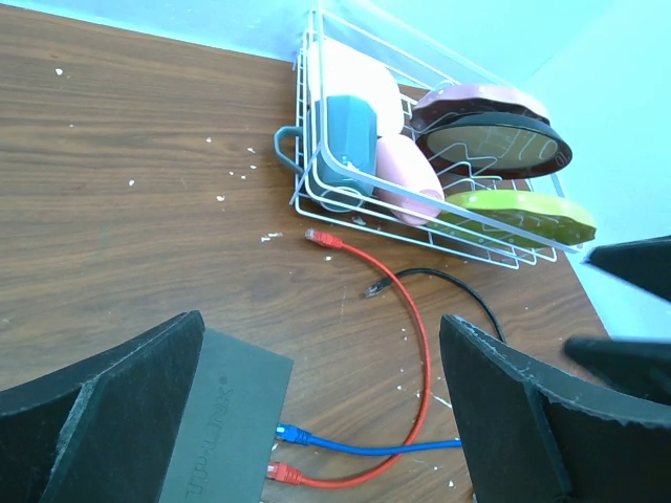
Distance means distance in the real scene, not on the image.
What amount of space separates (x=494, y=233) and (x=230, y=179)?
315mm

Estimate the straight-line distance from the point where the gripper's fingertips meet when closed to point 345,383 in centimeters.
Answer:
27.9

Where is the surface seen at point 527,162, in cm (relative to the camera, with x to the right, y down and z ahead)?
(26.1, -12.9, 57.1)

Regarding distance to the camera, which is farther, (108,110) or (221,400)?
(108,110)

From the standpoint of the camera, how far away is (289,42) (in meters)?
0.561

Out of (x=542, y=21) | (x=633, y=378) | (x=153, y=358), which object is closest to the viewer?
(x=153, y=358)

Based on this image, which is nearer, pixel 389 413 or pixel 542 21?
pixel 389 413

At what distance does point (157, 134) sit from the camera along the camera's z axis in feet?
1.379

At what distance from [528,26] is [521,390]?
807 mm

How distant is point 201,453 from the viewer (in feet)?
0.965

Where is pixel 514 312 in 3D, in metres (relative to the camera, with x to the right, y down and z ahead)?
(0.253, 0.085, 0.598)

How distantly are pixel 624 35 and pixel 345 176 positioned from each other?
65.4cm

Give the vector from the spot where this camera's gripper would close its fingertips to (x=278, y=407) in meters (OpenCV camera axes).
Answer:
(-0.045, 0.101, 0.189)

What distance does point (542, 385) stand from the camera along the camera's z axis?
83mm

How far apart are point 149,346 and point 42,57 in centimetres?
42.9

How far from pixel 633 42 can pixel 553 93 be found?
14.7cm

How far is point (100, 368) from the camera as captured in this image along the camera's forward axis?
9.2 cm

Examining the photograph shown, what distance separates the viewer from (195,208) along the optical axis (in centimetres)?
40.7

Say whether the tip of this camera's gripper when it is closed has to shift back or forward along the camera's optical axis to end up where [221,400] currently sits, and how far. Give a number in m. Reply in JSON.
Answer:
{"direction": "forward", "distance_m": 0.168}

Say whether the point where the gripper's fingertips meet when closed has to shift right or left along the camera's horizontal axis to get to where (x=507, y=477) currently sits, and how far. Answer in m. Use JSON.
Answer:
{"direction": "right", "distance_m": 0.045}

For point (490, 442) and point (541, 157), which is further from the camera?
point (541, 157)

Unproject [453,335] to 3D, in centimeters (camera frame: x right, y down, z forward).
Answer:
(3.5, 2.6, 13.0)

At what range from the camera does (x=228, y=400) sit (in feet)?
1.046

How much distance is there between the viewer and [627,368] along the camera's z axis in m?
0.198

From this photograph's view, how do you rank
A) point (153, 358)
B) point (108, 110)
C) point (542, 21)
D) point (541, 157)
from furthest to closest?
point (542, 21) → point (541, 157) → point (108, 110) → point (153, 358)

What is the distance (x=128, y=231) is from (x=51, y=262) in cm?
6.4

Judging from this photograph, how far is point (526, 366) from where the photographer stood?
0.095 m
